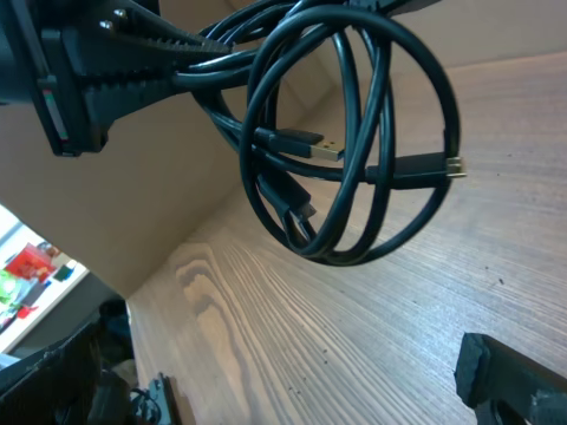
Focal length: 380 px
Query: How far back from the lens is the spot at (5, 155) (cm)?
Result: 78.6cm
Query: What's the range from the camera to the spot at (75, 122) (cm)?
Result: 21.1cm
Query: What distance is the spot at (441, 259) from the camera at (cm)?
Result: 42.6cm
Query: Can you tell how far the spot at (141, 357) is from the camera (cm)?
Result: 70.4cm
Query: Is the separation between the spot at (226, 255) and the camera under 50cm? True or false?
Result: false
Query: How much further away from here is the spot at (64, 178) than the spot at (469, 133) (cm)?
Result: 29.2cm
